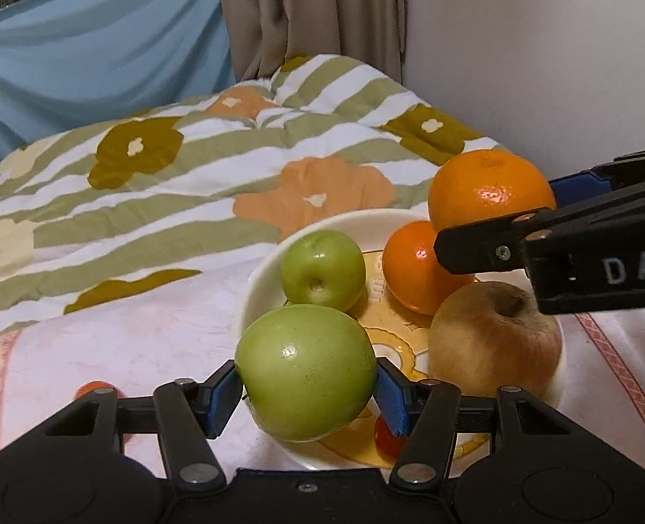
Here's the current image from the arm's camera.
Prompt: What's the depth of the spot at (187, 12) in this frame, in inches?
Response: 40.9 in.

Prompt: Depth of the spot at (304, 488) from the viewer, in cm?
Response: 5.8 cm or so.

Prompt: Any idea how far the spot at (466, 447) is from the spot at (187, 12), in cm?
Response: Around 144.0 cm, point to point.

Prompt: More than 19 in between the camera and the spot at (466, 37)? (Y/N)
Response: Y

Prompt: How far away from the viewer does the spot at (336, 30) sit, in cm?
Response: The camera is 107.7 cm from the spot at (336, 30).

